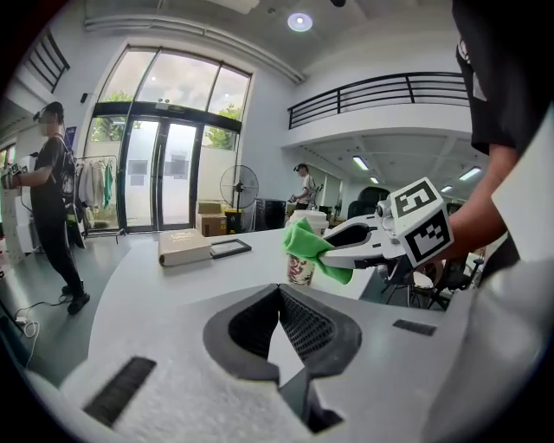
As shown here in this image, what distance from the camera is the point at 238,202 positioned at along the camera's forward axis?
2382 millimetres

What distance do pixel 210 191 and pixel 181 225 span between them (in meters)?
1.055

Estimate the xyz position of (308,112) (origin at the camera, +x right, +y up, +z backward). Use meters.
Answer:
(0.877, 2.932, -2.948)

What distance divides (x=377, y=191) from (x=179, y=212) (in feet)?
11.368

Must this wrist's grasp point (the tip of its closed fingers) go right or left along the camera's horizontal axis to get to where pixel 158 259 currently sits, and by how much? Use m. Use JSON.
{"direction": "left", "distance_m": 0.336}

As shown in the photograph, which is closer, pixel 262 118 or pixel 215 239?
pixel 215 239

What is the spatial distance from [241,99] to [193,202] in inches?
117.24

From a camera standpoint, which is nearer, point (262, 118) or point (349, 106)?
point (349, 106)

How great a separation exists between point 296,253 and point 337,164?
6180mm

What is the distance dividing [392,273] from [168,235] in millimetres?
632

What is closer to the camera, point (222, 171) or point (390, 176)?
point (222, 171)

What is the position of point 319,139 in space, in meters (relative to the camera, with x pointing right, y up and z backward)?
(1.034, 1.912, -2.761)

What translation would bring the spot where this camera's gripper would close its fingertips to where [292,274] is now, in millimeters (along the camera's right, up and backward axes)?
(30, -83, -195)

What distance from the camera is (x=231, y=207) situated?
318.8 centimetres

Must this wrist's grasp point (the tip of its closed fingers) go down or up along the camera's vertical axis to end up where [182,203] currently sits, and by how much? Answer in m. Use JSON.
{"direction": "up", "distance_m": 0.405}

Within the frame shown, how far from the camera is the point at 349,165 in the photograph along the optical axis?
4.860 metres

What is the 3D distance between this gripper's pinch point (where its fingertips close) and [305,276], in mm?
210

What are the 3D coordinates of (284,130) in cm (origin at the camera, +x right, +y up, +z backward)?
(23.2, 268.0, -346.8)

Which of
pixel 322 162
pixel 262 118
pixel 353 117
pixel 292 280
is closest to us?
pixel 292 280

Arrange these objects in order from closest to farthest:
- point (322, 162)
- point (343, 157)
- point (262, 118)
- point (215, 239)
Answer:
point (215, 239) < point (262, 118) < point (343, 157) < point (322, 162)

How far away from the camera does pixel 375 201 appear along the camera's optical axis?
98.4 cm

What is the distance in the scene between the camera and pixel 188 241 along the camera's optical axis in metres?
0.390

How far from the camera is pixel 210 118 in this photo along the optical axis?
2402mm

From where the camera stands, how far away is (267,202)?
2.767 metres

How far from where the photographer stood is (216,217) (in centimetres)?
229.1

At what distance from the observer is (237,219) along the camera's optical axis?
9.053 ft

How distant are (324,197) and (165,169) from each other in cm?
575.1
